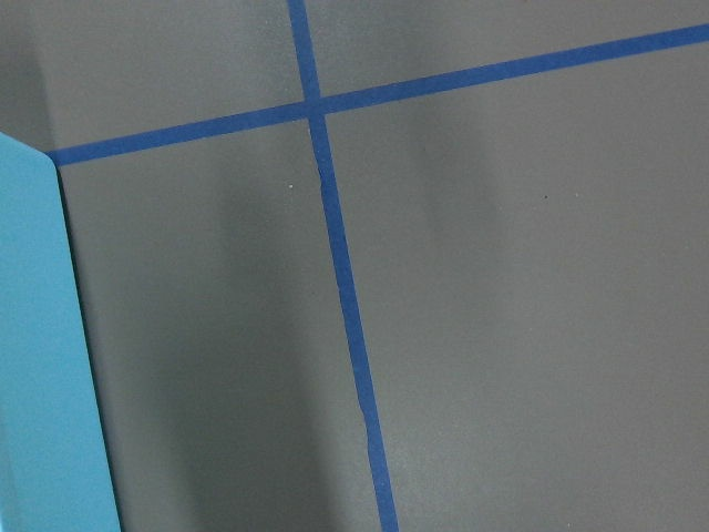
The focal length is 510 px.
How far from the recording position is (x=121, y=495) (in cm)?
31.7

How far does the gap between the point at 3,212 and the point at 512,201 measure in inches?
10.74

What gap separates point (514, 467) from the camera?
0.310 m

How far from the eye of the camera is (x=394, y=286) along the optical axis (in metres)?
0.309

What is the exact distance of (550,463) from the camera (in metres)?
0.309

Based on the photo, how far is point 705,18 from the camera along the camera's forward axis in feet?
0.980

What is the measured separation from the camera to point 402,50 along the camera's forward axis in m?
0.305

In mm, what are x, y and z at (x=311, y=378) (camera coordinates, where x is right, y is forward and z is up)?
(-26, 312, -70)

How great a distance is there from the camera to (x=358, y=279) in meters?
0.310

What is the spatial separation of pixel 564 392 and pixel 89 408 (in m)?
0.282

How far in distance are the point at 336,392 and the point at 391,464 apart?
56mm

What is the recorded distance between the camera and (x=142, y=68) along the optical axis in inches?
12.21

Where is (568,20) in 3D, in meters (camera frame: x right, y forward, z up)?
(0.127, 0.301, 0.144)

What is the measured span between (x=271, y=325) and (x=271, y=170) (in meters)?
0.094

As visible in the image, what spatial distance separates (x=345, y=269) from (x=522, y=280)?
107mm

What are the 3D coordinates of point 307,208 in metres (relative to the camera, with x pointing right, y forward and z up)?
(-0.029, 0.310, 0.033)

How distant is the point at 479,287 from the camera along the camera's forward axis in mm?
308

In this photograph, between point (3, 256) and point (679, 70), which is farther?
point (679, 70)

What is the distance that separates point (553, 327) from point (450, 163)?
0.116 meters

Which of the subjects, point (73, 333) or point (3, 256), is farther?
point (73, 333)
